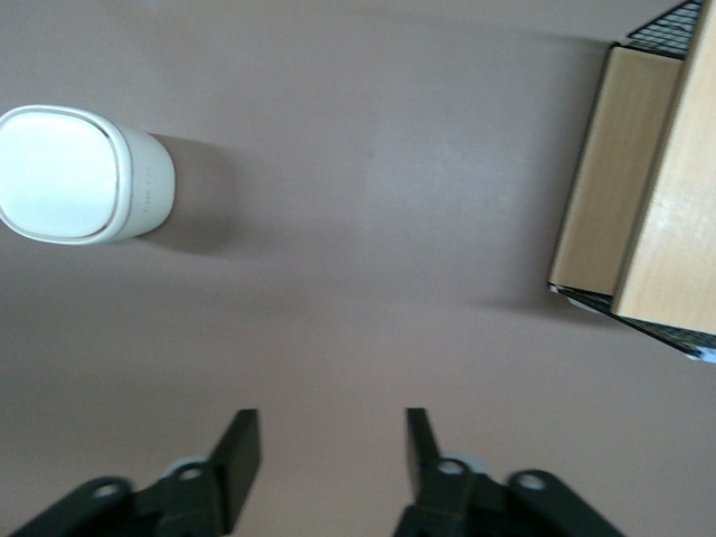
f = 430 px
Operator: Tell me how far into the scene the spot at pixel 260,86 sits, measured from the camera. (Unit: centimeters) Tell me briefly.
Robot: Measured from the camera, the spot at pixel 260,86 is 51.8 cm away.
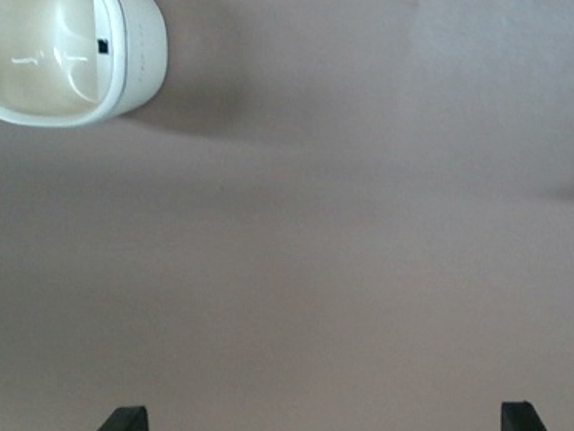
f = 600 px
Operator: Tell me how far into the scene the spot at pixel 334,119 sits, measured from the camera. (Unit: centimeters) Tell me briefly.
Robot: Measured from the camera, the spot at pixel 334,119 is 59.2 cm away.
